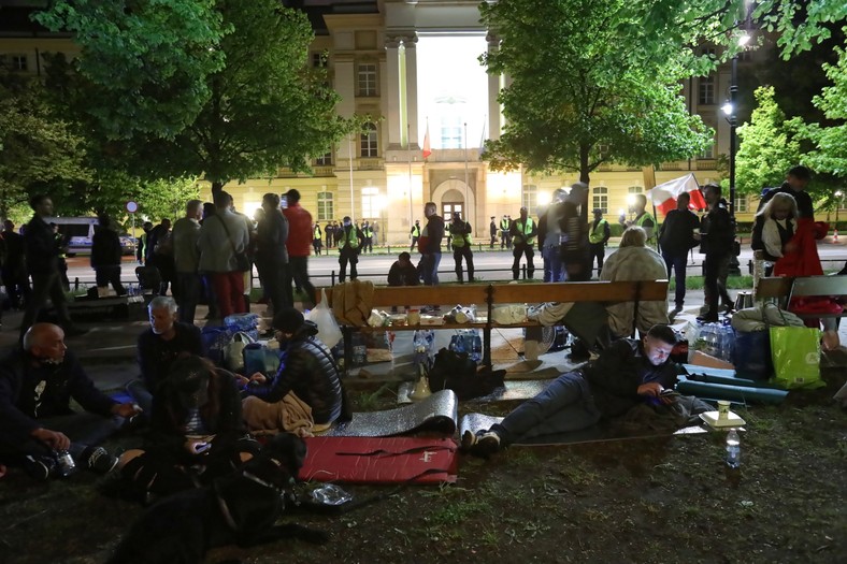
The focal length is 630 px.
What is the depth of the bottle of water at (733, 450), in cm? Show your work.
Edge pixels: (732, 428), (732, 468)
True size ≈ 27.4 cm
Size in pixels = 468 - 428 = 40 px
Distance = focal length × true size / size in pixels = 630 × 27.4 / 40 = 431.6 cm
